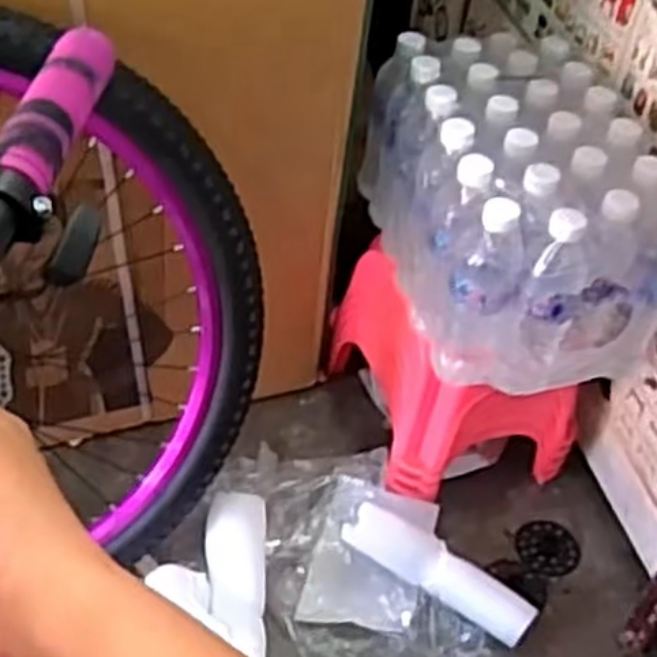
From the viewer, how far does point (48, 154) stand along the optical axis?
17.60 inches

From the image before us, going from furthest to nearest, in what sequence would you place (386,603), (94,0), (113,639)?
(386,603), (94,0), (113,639)

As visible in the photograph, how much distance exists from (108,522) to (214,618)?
0.485 feet

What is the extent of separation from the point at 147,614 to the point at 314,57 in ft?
2.424

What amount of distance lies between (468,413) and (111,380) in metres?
0.430

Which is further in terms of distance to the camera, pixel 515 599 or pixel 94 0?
pixel 515 599

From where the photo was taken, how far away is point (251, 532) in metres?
1.087

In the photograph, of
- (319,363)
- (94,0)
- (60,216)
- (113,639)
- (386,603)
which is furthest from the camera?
(319,363)

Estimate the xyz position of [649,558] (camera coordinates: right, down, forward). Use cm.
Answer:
(37.0, 26.5, 115.6)

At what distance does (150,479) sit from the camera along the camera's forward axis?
102.6cm

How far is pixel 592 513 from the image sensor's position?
124.8cm

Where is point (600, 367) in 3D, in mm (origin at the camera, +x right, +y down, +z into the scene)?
(280, 40, 1026)

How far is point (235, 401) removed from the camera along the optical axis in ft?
3.326

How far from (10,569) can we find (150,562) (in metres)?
0.806

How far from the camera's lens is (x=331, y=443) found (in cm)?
129.5

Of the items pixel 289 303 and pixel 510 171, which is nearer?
pixel 510 171

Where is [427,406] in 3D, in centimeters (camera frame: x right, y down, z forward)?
(11.0, 8.8, 110.6)

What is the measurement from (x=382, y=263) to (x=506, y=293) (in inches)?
9.61

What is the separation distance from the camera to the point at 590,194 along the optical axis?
0.949m

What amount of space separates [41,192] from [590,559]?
950mm

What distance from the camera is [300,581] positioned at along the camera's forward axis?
1107mm

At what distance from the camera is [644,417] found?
1.125 meters
